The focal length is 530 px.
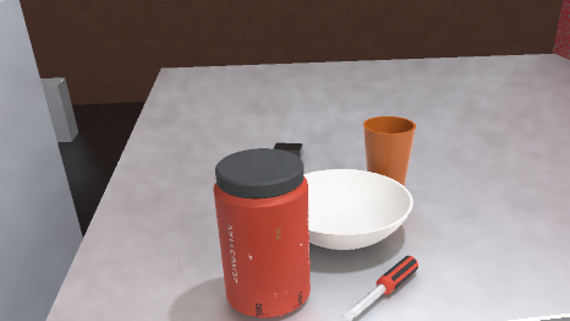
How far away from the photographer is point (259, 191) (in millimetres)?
438

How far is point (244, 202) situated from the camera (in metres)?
0.444

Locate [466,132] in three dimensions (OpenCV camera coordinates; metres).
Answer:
(0.319, -0.049, 0.917)

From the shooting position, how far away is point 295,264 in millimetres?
475

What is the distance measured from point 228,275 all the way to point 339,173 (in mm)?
247

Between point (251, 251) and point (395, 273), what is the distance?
0.155m

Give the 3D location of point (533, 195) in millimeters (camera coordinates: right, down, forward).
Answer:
(339, 46, 696)

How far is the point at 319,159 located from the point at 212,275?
323 millimetres

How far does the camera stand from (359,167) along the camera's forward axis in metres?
0.801

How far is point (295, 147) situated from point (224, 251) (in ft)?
1.233

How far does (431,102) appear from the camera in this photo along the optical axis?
3.545 ft

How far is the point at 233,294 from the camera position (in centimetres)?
49.3

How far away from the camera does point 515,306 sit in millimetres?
488

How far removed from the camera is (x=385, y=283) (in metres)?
0.507

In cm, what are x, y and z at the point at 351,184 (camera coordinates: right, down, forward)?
(8.6, 3.1, 68.0)

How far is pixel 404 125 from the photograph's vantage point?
0.701m
